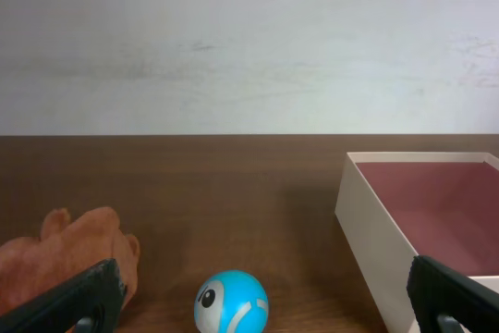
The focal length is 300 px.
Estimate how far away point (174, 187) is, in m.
0.442
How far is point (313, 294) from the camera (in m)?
0.293
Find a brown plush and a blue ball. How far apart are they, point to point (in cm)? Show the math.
Brown plush: at (32, 264), depth ≈ 22.2 cm
Blue ball: at (232, 299), depth ≈ 22.0 cm
Gap in the image plane ≈ 15.2 cm
Depth gap = 22.2 - 22.0 = 0.2 cm
Straight-line distance = √(gap in the image plane² + depth gap²) = √(15.2² + 0.2²) = 15.2 cm
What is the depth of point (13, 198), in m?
0.397
